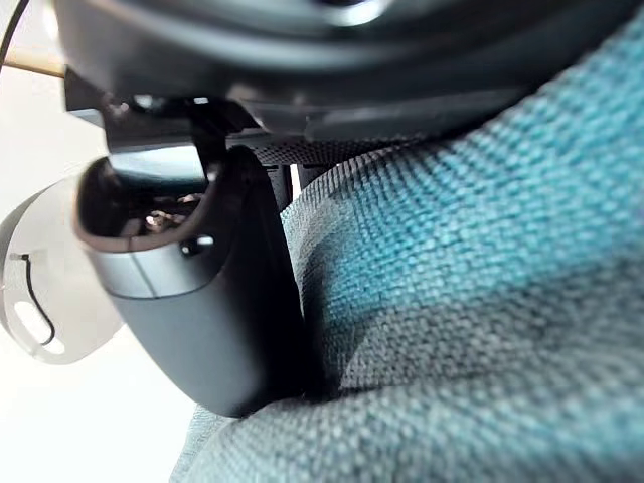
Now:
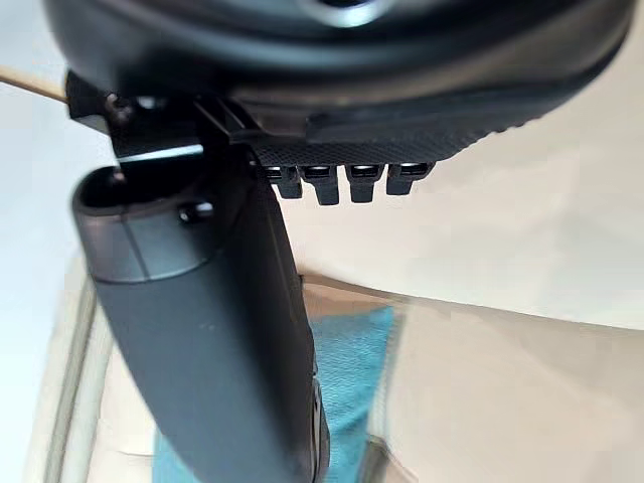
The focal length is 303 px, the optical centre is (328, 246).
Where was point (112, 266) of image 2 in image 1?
on the gripper
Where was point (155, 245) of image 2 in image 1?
moved
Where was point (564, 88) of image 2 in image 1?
on the gripper
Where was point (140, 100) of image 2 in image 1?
on the gripper
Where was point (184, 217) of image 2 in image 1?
on the gripper
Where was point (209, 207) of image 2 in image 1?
on the gripper
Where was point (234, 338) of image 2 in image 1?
on the gripper
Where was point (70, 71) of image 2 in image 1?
on the gripper
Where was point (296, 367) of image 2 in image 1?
on the gripper
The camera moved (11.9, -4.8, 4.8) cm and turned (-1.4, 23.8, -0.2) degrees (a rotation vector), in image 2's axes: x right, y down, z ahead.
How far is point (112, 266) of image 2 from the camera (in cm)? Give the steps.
Match in image 1: it moves with the camera, so can't triangulate
Depth by eye ≈ 4.6 cm
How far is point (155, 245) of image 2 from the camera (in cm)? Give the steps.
Match in image 1: it moved, so can't triangulate
Depth by eye ≈ 4.5 cm
